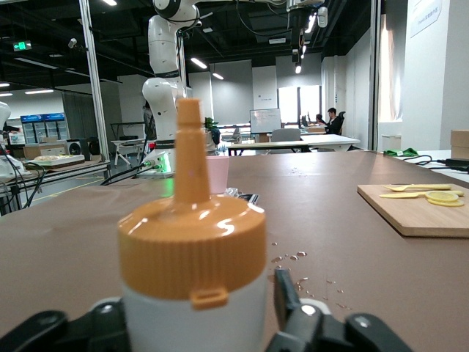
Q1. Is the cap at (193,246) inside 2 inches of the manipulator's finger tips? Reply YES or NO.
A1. NO

